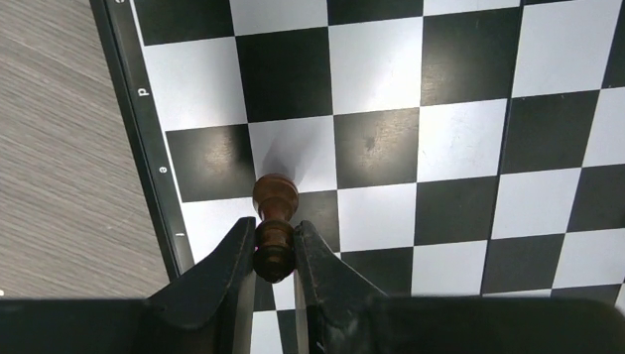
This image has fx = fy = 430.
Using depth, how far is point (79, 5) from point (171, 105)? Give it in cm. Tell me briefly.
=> Measured point to point, point (79, 5) and point (171, 105) are 5.0 centimeters apart.
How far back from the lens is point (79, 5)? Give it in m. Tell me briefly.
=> Point (79, 5) lies at roughly 0.150 meters from the camera.
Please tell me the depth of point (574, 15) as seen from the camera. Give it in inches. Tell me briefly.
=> The camera is separated from point (574, 15) by 5.8 inches.
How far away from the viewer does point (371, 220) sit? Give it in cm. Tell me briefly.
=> The range from the camera to point (371, 220) is 18.1 centimeters.
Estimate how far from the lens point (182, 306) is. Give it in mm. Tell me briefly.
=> The z-distance from the camera to point (182, 306) is 72 millimeters.
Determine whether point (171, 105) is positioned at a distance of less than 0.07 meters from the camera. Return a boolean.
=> false
